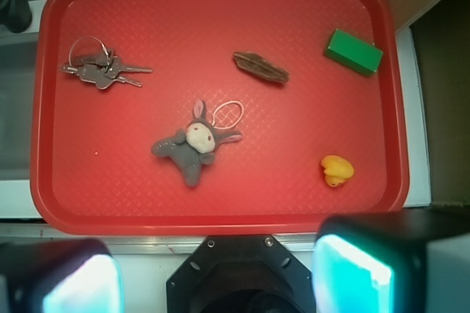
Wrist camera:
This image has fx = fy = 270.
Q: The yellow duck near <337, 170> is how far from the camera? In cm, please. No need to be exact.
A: 22 cm.
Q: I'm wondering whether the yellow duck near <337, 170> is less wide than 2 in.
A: Yes.
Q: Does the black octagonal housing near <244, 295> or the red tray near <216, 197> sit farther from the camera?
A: The red tray.
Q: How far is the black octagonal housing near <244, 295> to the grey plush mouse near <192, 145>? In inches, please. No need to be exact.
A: 4 in.
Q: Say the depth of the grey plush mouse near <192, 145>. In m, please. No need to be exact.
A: 0.21 m.
